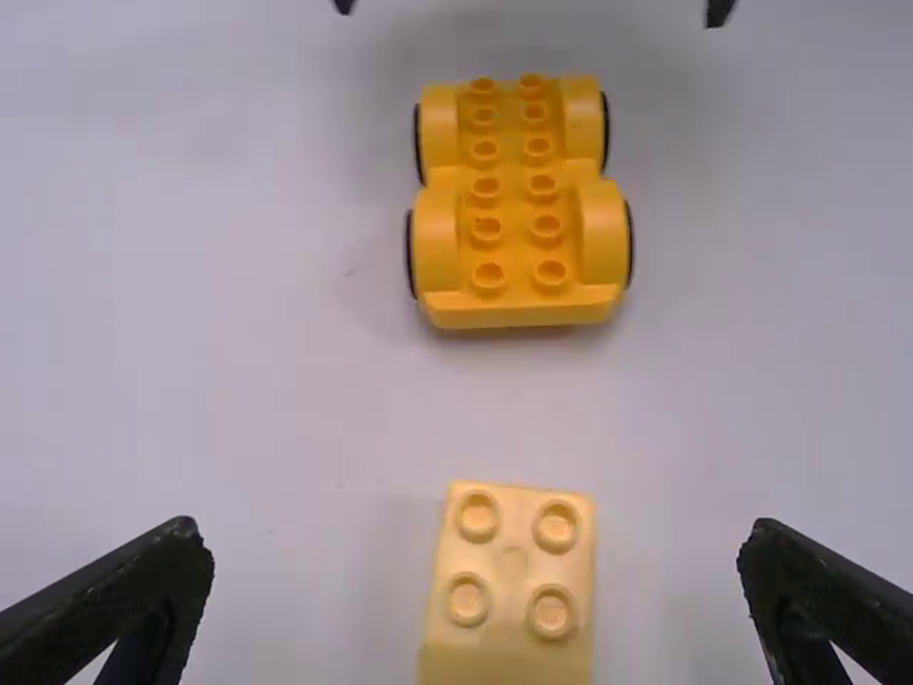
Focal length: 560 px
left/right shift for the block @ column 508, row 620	right 0.7 centimeters
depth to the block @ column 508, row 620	10.5 centimeters
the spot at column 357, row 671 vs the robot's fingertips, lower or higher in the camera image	lower
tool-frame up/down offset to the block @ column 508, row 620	down 1.9 centimeters
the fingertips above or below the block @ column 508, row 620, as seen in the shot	above
